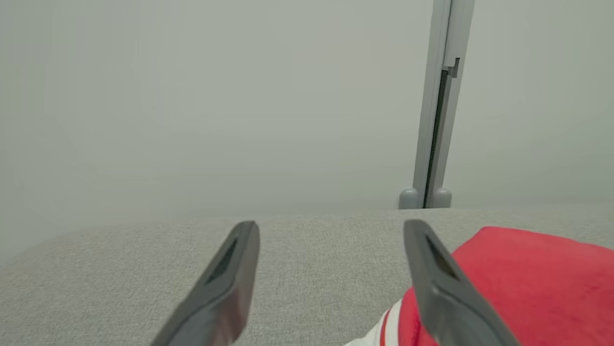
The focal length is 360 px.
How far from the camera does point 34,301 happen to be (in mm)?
327

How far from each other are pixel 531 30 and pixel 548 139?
22.5 cm

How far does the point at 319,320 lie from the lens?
27.5cm

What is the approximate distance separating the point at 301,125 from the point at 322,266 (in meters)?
0.420

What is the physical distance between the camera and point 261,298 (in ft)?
0.992

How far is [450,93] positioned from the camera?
68.9cm

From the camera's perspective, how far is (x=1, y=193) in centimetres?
78.5

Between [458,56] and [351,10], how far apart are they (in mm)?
210

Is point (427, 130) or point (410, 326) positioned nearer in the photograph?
point (410, 326)

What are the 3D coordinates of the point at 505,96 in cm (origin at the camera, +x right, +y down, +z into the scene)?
(38.4, -14.9, 68.5)

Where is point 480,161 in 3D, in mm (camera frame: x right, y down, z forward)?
(365, -26, 741)

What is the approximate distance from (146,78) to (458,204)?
671 mm

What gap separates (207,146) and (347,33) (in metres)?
0.337

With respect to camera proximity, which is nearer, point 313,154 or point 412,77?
point 412,77

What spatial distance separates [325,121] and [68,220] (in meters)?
0.590

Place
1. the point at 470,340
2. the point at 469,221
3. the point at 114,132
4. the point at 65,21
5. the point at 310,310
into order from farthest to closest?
the point at 114,132 > the point at 65,21 > the point at 469,221 > the point at 310,310 > the point at 470,340

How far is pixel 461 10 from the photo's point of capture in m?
0.632

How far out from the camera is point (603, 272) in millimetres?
200

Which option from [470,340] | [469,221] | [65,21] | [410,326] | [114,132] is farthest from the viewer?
[114,132]

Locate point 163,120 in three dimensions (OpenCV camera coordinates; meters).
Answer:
(-0.267, -0.097, 0.720)

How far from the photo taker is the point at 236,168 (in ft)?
2.487

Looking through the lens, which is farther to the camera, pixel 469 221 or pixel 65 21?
pixel 65 21

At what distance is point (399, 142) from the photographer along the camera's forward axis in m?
0.731
